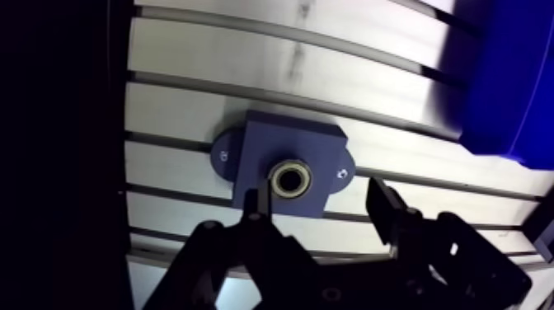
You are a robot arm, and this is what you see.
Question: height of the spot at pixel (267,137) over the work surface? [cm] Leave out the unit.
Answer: 2.5

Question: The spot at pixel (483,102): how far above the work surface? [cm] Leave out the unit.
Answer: 2.7

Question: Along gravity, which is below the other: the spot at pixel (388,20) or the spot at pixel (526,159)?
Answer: spot at pixel (388,20)

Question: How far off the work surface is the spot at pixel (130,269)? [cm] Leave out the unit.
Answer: 1.6

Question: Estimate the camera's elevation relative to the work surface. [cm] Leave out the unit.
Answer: 22.9

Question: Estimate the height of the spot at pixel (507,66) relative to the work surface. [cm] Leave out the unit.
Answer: 4.1

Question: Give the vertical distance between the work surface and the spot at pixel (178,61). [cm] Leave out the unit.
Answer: 0.0

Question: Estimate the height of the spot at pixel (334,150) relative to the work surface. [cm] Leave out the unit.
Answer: 2.4

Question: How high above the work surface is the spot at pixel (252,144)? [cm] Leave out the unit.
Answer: 2.5

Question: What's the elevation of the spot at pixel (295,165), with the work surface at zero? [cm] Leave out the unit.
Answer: 3.2

